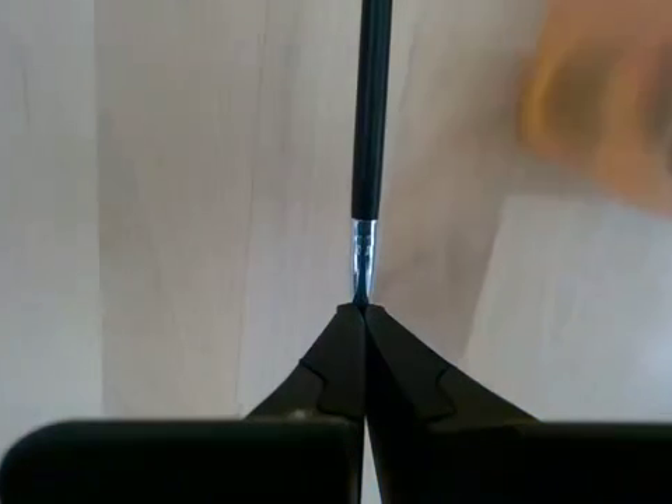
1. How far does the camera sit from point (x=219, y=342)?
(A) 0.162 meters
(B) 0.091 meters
A
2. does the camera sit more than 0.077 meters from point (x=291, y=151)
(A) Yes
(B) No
A
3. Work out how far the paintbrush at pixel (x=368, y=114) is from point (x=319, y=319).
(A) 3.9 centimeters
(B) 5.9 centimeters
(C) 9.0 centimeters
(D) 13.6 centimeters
C
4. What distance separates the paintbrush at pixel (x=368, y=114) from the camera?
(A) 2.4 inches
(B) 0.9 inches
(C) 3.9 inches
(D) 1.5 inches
C
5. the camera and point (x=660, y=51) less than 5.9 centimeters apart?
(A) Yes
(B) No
B
